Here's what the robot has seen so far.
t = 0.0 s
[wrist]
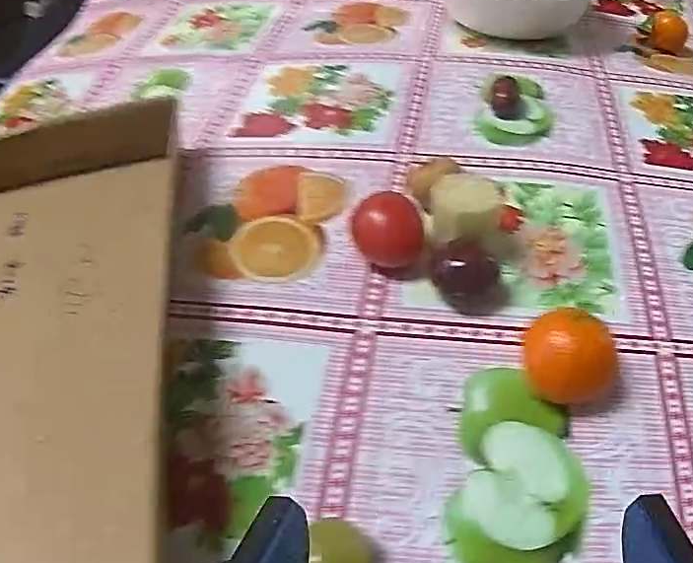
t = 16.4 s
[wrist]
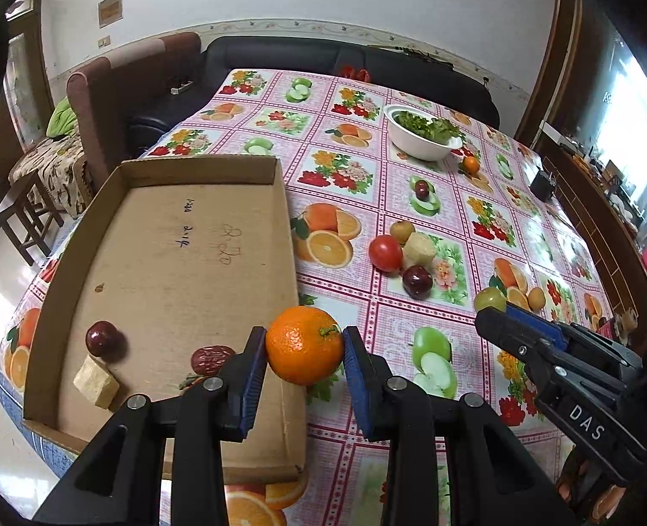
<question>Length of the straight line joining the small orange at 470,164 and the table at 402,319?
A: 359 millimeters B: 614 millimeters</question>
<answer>A: 359 millimeters</answer>
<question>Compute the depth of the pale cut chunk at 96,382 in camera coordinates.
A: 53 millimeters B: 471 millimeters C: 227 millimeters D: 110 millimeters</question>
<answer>D: 110 millimeters</answer>
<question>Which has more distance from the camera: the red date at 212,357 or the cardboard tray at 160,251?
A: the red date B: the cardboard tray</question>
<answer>B: the cardboard tray</answer>
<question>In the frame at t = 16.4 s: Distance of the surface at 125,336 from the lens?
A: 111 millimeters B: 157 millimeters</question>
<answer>B: 157 millimeters</answer>
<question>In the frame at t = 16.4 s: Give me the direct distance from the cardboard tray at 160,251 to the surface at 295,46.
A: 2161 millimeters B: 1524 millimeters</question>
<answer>B: 1524 millimeters</answer>
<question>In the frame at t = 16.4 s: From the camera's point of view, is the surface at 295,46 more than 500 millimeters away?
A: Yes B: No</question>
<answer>A: Yes</answer>
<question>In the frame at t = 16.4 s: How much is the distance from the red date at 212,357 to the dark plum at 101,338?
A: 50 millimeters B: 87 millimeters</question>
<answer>B: 87 millimeters</answer>
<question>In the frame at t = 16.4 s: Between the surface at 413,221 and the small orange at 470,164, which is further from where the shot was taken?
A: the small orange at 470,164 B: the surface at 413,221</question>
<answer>A: the small orange at 470,164</answer>
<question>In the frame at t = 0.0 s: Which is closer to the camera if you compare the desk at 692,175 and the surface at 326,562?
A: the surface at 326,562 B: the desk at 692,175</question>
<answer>A: the surface at 326,562</answer>
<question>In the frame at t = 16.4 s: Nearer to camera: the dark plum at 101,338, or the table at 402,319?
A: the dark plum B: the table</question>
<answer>A: the dark plum</answer>
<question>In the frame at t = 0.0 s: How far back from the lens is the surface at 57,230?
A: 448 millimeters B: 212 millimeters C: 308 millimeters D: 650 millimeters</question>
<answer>C: 308 millimeters</answer>
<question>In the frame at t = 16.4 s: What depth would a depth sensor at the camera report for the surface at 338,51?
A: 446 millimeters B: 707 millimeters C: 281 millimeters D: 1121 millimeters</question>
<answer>D: 1121 millimeters</answer>
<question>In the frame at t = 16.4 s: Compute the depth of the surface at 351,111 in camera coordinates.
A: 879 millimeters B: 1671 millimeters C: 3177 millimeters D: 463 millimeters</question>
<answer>D: 463 millimeters</answer>
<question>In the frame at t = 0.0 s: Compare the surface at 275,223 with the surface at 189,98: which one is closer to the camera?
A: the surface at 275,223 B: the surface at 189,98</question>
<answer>A: the surface at 275,223</answer>
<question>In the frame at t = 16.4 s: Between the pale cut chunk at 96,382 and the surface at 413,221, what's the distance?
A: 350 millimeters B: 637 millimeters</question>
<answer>A: 350 millimeters</answer>
